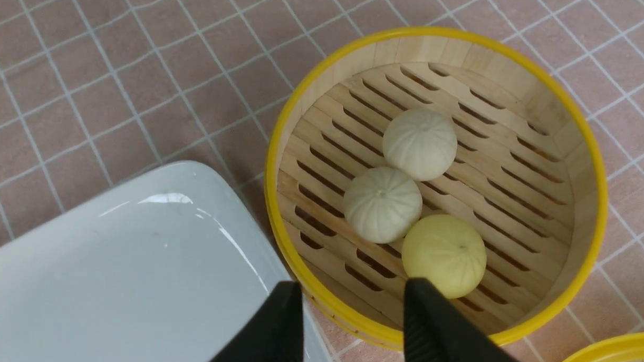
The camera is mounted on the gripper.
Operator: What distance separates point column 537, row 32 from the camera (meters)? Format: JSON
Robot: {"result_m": 0.431}
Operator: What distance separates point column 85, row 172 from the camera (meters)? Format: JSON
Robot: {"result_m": 0.388}
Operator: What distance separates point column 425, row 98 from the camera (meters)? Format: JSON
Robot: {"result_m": 0.377}
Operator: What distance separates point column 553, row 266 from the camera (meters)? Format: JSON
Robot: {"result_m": 0.320}
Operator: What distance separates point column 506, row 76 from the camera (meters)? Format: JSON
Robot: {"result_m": 0.357}
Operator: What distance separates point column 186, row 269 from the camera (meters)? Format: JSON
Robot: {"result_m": 0.352}
